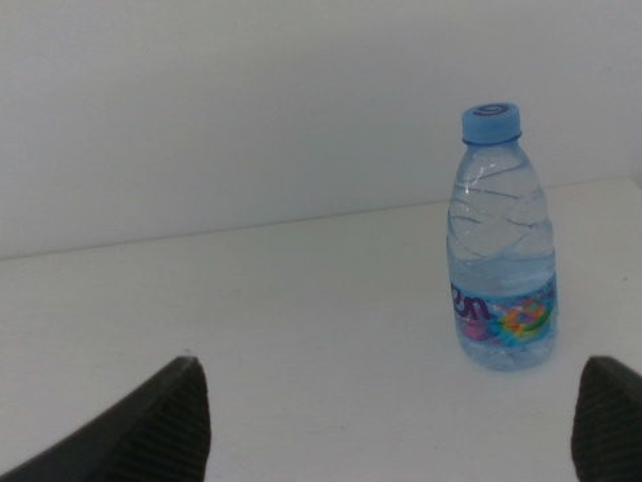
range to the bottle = 33.5 cm
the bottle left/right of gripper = Right
